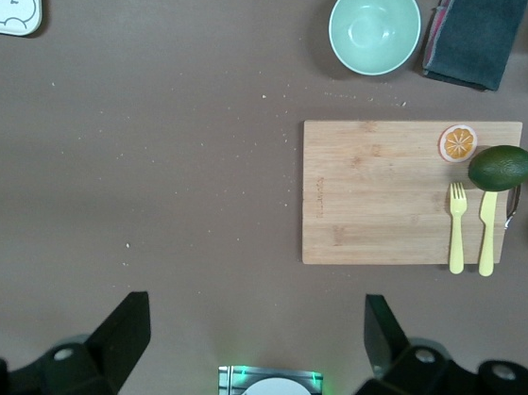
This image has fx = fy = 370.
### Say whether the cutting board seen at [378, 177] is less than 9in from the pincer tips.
no

